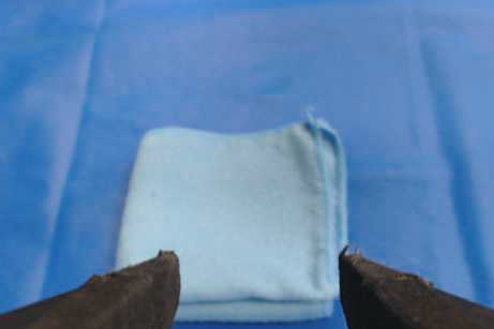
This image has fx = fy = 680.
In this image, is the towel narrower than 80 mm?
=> no
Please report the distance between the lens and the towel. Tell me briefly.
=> The z-distance from the camera to the towel is 455 mm.
